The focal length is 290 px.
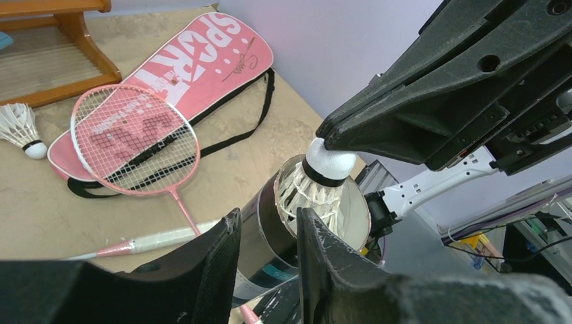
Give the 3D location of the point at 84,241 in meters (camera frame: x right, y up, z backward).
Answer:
(-0.307, -0.114, -0.427)

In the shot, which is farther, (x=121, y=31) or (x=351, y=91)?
(x=351, y=91)

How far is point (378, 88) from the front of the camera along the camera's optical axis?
0.13 m

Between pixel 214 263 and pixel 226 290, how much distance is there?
2.4 cm

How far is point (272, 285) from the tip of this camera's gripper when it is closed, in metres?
0.07

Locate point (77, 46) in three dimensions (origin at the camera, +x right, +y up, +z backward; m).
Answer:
(-0.440, 0.243, -0.592)

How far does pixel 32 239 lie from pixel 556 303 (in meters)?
0.54

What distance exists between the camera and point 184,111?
60.7 centimetres

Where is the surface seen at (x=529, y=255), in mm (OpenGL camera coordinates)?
(923, -350, -1107)

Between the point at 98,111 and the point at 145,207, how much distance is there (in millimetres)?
196

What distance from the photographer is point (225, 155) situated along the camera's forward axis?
25.09 inches

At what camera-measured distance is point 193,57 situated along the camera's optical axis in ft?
2.31

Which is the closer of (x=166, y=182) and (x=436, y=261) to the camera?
(x=166, y=182)

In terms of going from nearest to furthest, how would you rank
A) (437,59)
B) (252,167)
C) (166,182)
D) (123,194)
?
(437,59) → (123,194) → (166,182) → (252,167)

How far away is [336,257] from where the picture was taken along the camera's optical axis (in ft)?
0.28

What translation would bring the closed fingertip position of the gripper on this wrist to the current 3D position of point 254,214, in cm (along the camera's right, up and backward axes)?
(-1.4, -0.6, -3.2)

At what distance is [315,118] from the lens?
87.2cm

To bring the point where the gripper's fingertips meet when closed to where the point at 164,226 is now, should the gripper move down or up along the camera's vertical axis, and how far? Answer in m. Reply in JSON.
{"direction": "down", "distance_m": 0.081}

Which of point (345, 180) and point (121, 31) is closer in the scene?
point (345, 180)

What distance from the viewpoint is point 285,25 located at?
0.87 meters

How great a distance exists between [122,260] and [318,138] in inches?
16.82

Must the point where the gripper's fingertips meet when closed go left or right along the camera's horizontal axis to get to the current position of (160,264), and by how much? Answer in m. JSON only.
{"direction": "left", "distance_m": 0.027}

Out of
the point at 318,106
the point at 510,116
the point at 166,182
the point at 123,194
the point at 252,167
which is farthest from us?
the point at 318,106

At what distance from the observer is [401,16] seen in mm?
684

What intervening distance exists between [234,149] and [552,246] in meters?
1.24

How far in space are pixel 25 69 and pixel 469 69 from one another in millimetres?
686

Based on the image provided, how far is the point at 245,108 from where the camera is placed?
0.74 m
